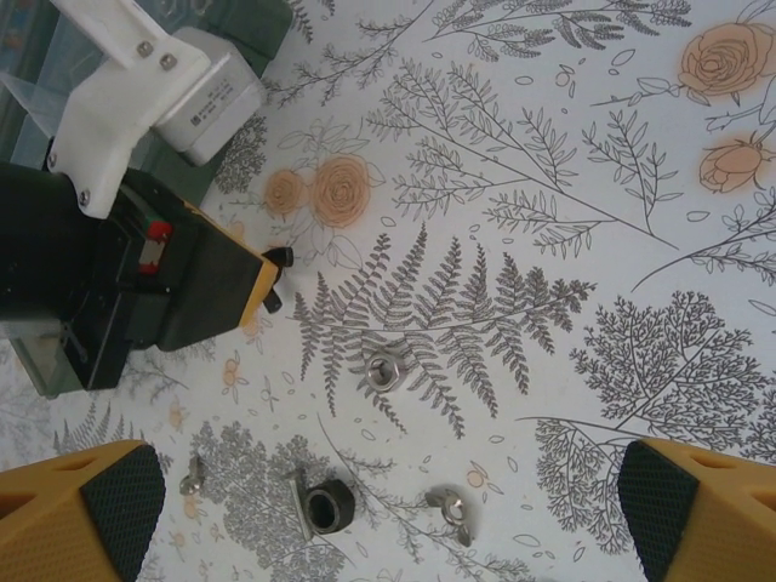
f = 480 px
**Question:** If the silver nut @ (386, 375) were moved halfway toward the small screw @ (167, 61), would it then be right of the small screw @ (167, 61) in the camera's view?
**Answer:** yes

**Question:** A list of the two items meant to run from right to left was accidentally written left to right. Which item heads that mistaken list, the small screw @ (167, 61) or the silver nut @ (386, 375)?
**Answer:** the small screw

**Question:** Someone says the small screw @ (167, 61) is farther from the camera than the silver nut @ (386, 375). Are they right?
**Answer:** no

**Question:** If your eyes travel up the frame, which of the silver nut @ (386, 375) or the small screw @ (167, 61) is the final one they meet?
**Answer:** the small screw

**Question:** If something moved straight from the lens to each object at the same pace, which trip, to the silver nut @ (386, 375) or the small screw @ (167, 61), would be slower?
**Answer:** the silver nut

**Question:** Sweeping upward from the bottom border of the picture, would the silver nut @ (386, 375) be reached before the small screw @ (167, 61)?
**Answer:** yes

